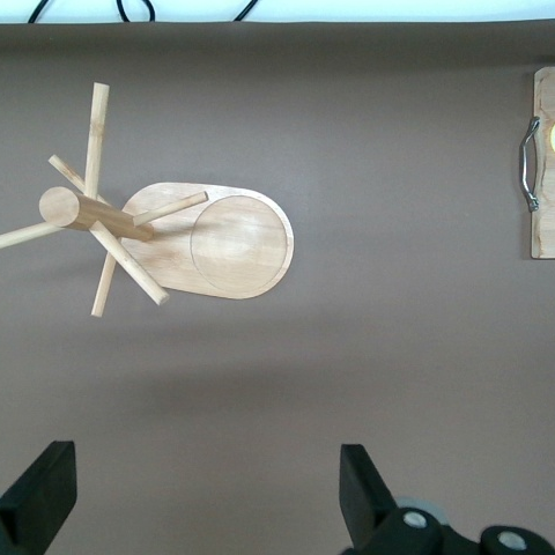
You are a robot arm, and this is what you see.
(1) Tell me the along-axis distance from the gripper's tips to the rack located at (235, 238). Measure in millimeters. Tell me briefly.
Solution: 404 millimeters ahead.
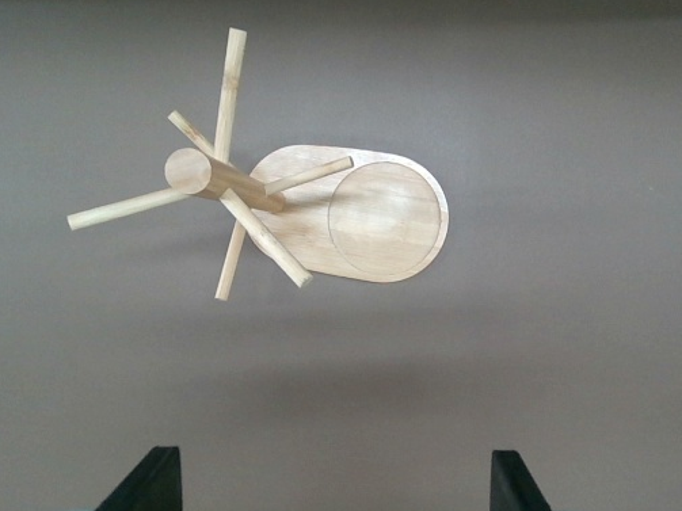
(2) Tell me the along-axis distance from the gripper's tips to the rack located at (381, 221). Measure in millimeters. Tell me briefly.
Solution: 406 millimeters ahead.
